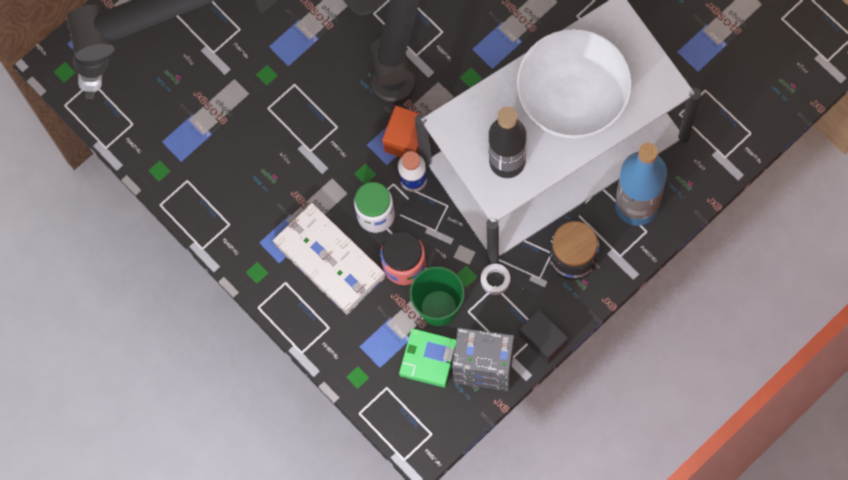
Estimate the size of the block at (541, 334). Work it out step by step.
Real size ≈ 7.5 cm
Opposite edges: (527, 320), (559, 352)
Apparent size = sqrt((559 - 527)^2 + (352 - 320)^2) = 45 px
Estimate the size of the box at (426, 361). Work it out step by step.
Real size ≈ 8.3 cm
Opposite edges: (422, 381), (434, 334)
Apparent size = sqrt((434 - 422)^2 + (381 - 334)^2) = 49 px
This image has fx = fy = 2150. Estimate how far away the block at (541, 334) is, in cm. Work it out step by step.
Depth = focal length * real size / apparent size = 2150 * 7.5 / 45 = 358.3 cm
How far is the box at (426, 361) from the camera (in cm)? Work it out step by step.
Depth = focal length * real size / apparent size = 2150 * 8.3 / 49 = 364.2 cm
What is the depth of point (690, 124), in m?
3.638
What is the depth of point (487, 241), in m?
3.558
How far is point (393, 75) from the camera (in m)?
3.642
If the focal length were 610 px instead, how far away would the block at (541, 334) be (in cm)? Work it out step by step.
Depth = focal length * real size / apparent size = 610 * 7.5 / 45 = 101.7 cm
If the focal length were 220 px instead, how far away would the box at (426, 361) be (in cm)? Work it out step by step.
Depth = focal length * real size / apparent size = 220 * 8.3 / 49 = 37.3 cm
